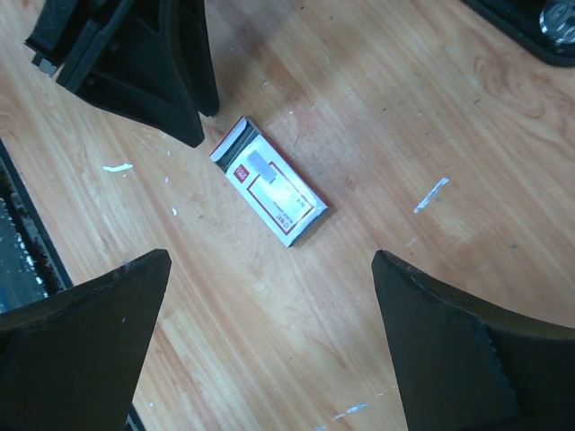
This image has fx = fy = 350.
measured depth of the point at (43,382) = 0.073 m
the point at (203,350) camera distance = 0.269 m
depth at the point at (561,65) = 0.177 m
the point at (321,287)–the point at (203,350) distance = 0.111 m
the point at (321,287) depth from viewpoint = 0.232 m
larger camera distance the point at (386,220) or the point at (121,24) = The point at (386,220)
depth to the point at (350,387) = 0.226 m
